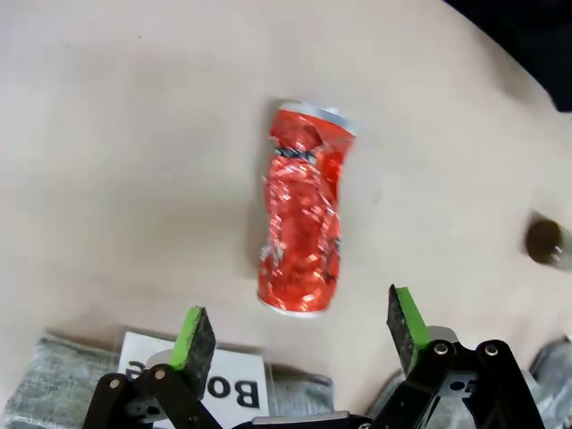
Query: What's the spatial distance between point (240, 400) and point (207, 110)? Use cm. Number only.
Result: 20.5
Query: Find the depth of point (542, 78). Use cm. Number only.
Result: 26.3
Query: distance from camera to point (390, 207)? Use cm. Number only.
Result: 25.1
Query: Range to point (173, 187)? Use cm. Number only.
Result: 20.2
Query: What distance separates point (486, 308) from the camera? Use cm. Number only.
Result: 32.8
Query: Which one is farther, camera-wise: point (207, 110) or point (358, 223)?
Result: point (358, 223)
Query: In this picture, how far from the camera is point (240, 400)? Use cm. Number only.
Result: 21.3
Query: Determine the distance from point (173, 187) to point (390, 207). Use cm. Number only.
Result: 16.4
